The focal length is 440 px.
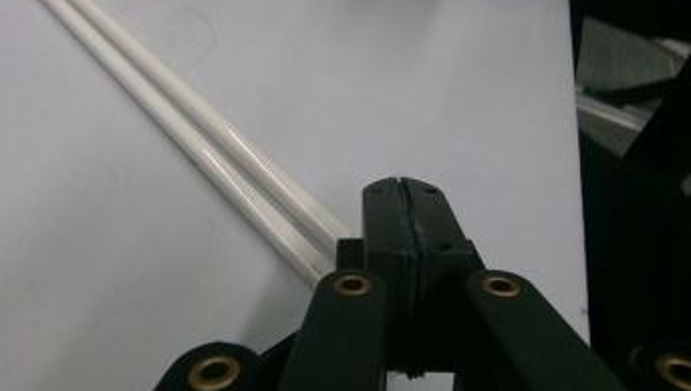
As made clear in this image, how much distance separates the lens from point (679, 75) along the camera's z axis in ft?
1.17

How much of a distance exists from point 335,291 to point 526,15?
0.21 metres

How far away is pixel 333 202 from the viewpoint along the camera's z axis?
0.14 meters

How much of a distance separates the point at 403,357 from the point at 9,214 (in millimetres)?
110

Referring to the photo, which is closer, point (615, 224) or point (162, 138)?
point (162, 138)

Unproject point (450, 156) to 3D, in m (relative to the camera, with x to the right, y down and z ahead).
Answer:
(0.038, -0.014, 0.159)

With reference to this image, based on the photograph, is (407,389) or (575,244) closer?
(407,389)

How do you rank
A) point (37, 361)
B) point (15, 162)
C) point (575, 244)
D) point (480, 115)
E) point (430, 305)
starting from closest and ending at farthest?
1. point (430, 305)
2. point (37, 361)
3. point (15, 162)
4. point (575, 244)
5. point (480, 115)

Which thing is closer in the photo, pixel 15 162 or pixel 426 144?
pixel 15 162

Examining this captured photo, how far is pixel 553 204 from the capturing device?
0.16 meters

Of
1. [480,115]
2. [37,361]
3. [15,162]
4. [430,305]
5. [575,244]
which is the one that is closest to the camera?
[430,305]

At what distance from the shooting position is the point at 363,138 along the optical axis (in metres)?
0.15

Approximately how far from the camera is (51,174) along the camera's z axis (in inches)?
4.98

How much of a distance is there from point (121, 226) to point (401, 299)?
0.09m

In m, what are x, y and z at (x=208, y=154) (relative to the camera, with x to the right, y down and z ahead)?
(-0.043, -0.013, 0.139)

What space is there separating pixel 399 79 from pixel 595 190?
0.521 ft

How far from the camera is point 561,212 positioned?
0.505 ft

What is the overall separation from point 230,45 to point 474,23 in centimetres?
11.6

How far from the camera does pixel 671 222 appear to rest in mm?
242

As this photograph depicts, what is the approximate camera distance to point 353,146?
0.15m

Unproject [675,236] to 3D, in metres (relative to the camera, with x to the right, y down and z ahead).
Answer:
(0.180, 0.023, 0.231)

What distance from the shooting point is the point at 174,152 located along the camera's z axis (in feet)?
0.45

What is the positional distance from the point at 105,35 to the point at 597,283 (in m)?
0.25
